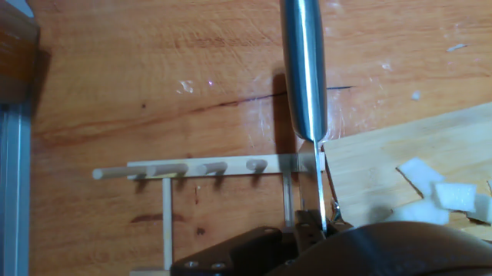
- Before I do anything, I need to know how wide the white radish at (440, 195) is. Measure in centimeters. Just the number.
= 2.5
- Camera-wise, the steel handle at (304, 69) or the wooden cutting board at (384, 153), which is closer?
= steel handle
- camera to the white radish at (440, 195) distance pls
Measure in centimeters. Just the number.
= 32.4
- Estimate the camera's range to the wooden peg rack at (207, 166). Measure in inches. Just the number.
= 14.5
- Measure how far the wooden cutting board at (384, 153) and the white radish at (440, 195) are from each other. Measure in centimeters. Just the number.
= 6.2
